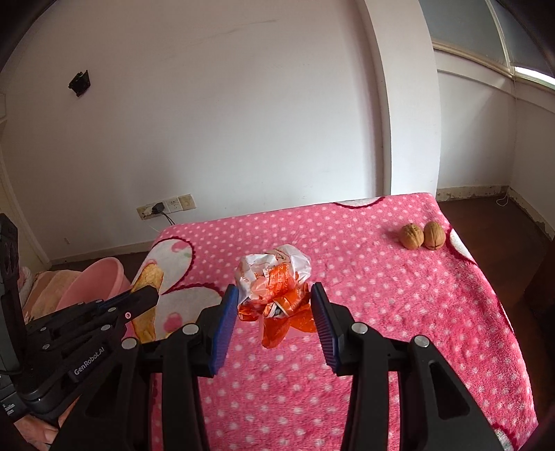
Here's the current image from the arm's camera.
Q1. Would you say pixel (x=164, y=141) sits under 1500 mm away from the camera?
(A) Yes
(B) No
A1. A

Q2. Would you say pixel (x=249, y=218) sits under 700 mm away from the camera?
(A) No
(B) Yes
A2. B

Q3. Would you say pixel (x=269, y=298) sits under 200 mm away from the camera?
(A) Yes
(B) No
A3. A

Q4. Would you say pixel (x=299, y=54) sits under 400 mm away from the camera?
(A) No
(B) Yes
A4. A

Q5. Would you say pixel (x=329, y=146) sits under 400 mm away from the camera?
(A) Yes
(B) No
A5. B

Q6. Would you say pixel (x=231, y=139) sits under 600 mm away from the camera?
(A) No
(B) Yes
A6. A

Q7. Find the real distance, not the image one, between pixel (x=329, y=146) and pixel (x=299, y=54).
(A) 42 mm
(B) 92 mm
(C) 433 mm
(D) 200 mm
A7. C

